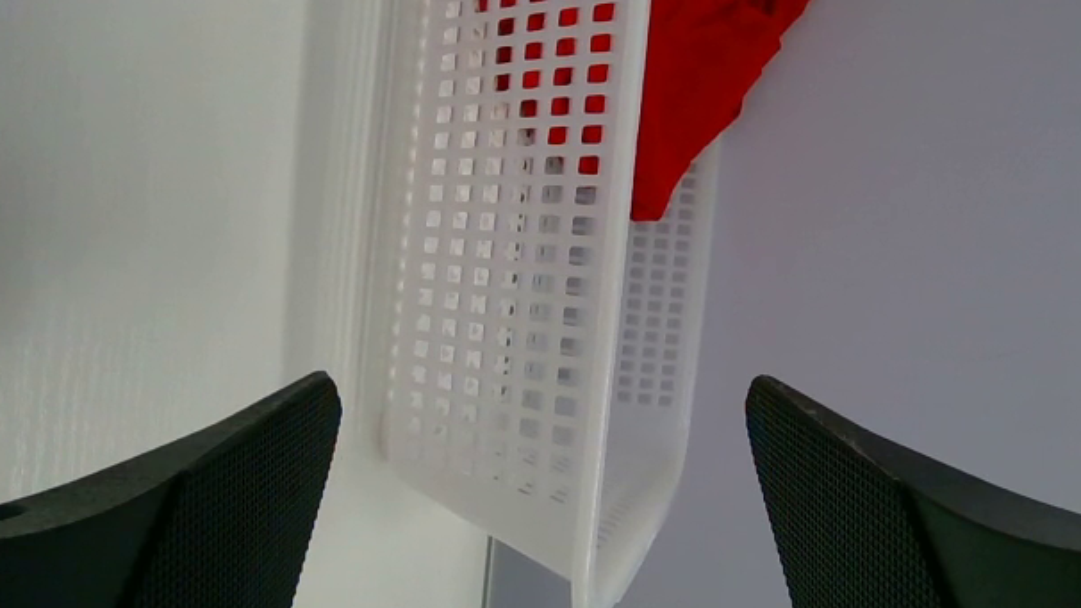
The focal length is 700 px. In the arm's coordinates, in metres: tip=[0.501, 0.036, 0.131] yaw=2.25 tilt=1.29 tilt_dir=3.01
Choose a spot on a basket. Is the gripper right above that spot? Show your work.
Basket: at (550, 325)
Where the gripper would land: (157, 341)
Offset right in the image ≈ 0.088 m
Offset up in the image ≈ -0.004 m
Image right, in the arm's axes = (cos(yaw), sin(yaw)) = (cos(2.25), sin(2.25)) = (-0.628, 0.778)
Image up, in the arm's axes = (-sin(yaw), cos(yaw)) = (-0.778, -0.628)
Move = offset right * image right + offset up * image up = 0.088 * (-0.628, 0.778) + (-0.004) * (-0.778, -0.628) = (-0.052, 0.071) m
New position = tip + move = (0.501, 0.036) + (-0.052, 0.071) = (0.449, 0.107) m
Distance to move = sqrt((-0.052)^2 + 0.071^2) = 0.088 m
Lined up (within 0.02 m)? 0.088 >= 0.02, so no
